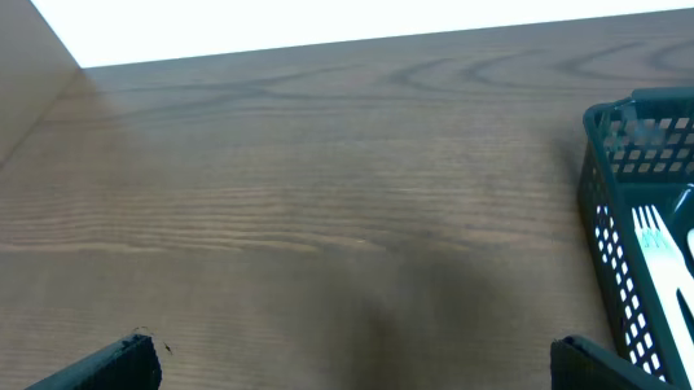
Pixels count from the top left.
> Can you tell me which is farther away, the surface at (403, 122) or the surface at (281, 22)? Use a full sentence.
Of the surface at (403, 122) and the surface at (281, 22), the camera is farther from the surface at (281, 22).
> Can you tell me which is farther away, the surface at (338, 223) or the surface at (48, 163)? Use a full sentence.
Of the surface at (338, 223) and the surface at (48, 163), the camera is farther from the surface at (48, 163).
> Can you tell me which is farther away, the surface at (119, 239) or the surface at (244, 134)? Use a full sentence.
Of the surface at (119, 239) and the surface at (244, 134), the camera is farther from the surface at (244, 134).
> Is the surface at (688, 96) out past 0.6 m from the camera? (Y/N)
N.
